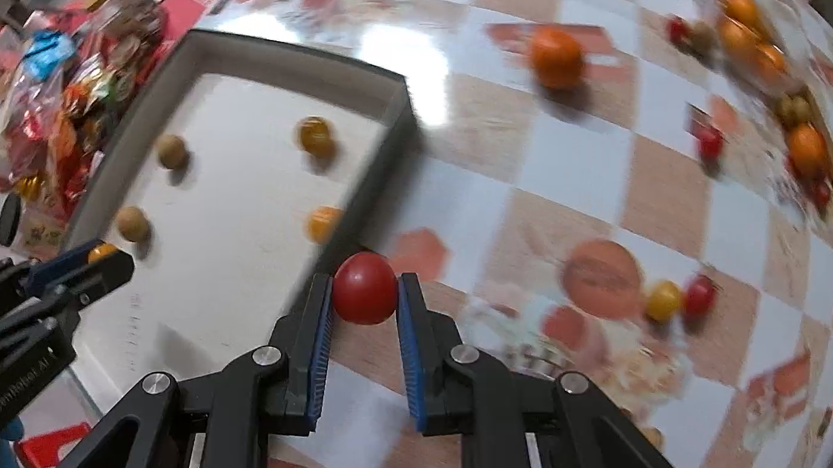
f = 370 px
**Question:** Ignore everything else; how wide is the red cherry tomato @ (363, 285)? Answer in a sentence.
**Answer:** I'd say 2.1cm.

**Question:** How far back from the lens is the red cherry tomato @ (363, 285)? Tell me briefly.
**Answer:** 11.1cm.

